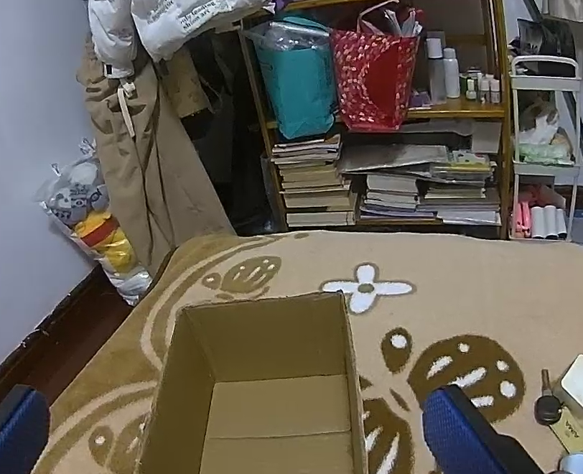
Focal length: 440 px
- Distance from camera to the box seen at (x=265, y=453): does it exceed 6.9 inches?
- yes
- Distance from camera to the surface at (x=413, y=36): does it exceed 20 inches?
- yes
- Distance from camera to the surface at (x=244, y=107): does it exceed 29 inches?
- yes
- Distance from camera to the surface at (x=403, y=382): does it exceed 40 inches?
- no
- Distance from camera to the surface at (x=367, y=422): does it exceed 6 inches?
- yes
- Distance from camera to the surface at (x=533, y=355): does it exceed 7 inches?
- yes
